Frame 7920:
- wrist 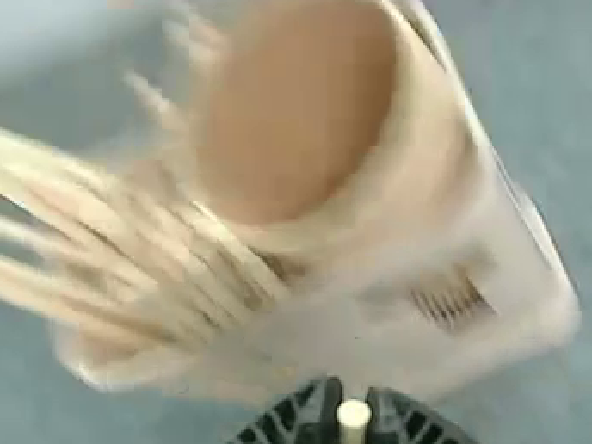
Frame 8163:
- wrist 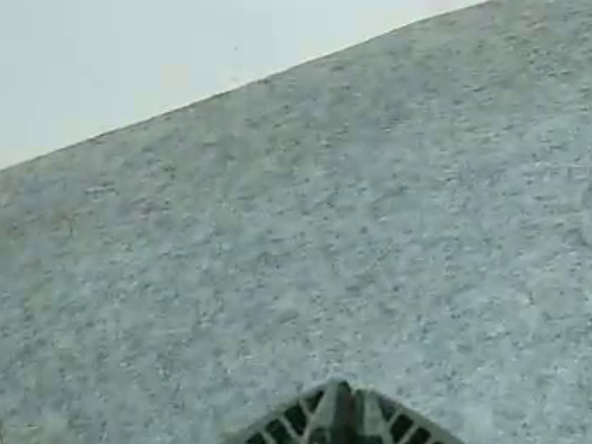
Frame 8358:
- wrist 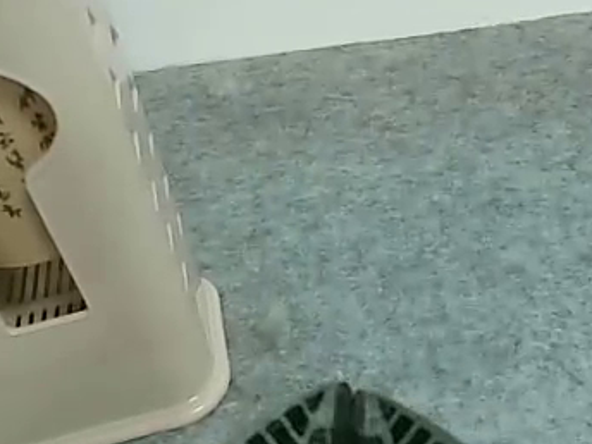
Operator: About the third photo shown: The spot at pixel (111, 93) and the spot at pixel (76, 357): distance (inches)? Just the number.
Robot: 3.2
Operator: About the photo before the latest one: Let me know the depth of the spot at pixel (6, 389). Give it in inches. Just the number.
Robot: 12.4
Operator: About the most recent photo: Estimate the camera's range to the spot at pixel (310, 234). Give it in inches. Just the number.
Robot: 12.7
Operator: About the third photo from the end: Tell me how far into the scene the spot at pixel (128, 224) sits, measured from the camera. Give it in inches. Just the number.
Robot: 10.6
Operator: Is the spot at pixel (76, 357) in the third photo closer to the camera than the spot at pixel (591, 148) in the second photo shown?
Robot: Yes.
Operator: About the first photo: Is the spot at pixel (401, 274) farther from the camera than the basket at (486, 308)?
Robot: No.
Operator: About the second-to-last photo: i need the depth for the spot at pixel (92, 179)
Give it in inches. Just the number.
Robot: 16.8
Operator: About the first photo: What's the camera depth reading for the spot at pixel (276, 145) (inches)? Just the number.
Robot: 9.9
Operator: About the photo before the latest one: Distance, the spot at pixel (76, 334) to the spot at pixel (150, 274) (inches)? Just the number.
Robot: 1.6
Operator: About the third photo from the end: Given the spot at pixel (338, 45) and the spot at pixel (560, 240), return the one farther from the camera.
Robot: spot at pixel (560, 240)
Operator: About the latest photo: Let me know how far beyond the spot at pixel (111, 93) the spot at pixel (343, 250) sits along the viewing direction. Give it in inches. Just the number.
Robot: 4.5
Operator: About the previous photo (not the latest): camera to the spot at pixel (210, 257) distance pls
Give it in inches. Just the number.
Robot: 13.7
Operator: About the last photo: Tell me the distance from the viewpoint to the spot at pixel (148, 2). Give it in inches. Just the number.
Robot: 17.3
